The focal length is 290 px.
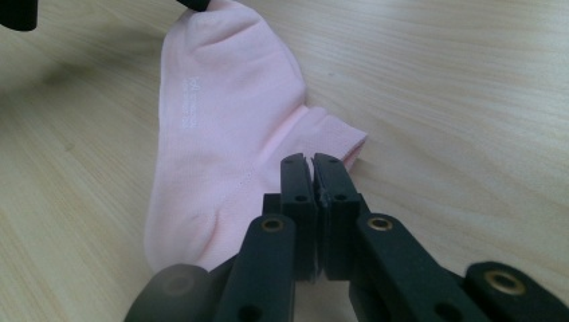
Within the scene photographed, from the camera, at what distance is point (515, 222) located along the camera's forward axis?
109 millimetres

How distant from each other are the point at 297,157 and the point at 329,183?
20 mm

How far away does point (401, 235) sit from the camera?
6.6 centimetres

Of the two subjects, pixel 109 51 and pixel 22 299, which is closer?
pixel 22 299

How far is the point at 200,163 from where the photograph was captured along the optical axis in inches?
5.39

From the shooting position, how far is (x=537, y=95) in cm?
14.4

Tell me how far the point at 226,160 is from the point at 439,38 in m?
0.15

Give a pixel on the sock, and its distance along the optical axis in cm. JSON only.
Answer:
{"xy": [215, 121], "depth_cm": 16.1}

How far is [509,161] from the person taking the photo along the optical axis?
0.409 ft

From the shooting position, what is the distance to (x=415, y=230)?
0.11 meters

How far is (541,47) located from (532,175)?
94mm

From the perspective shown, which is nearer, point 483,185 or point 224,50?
point 483,185

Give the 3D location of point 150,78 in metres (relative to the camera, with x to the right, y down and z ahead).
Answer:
(-0.093, -0.059, 0.204)

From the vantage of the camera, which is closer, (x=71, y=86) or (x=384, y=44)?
(x=384, y=44)

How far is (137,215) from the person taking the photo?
135 mm

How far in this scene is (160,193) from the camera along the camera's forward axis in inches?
5.01

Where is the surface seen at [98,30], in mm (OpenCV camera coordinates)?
(-172, -122, 268)

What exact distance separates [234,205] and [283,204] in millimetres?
46
